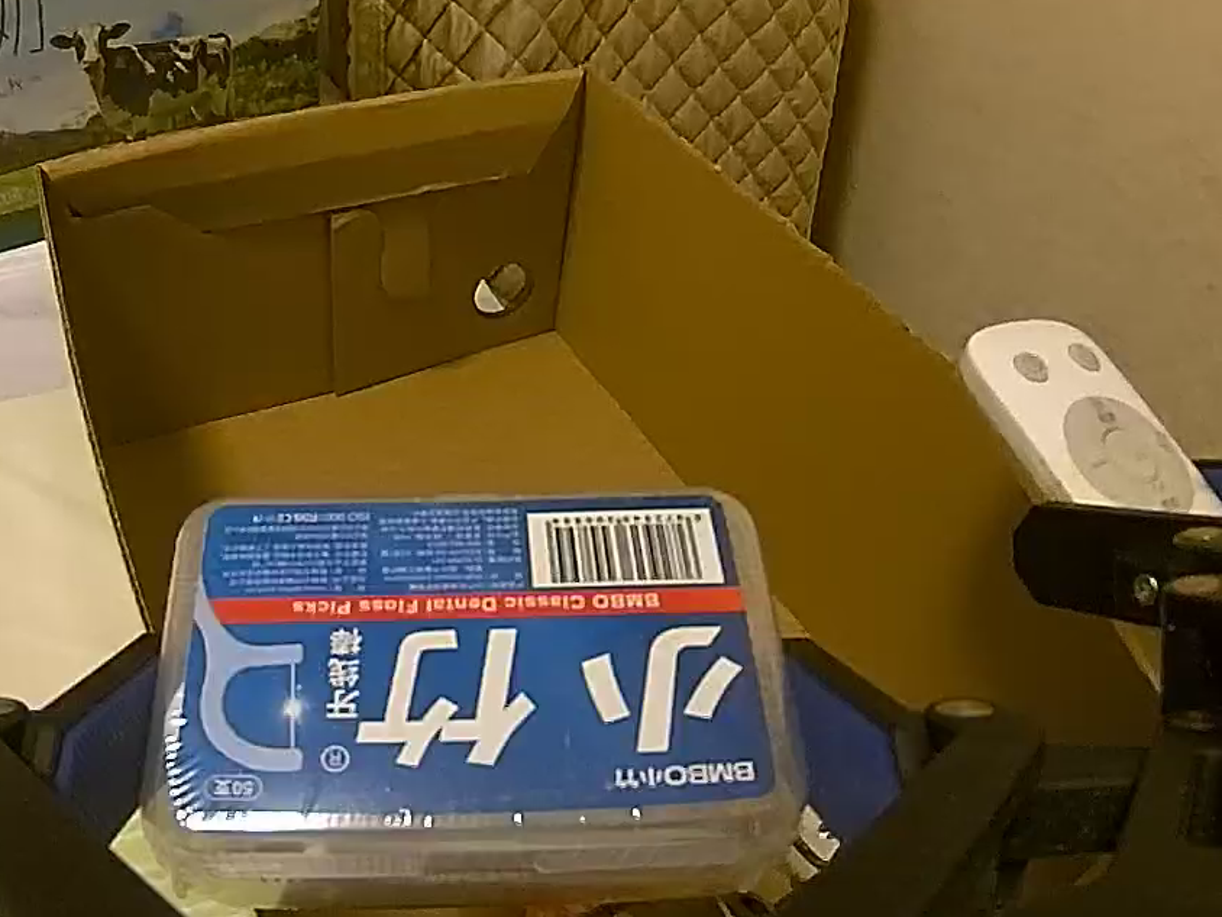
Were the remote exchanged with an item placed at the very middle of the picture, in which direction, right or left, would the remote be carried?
left
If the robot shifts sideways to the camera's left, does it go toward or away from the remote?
away from
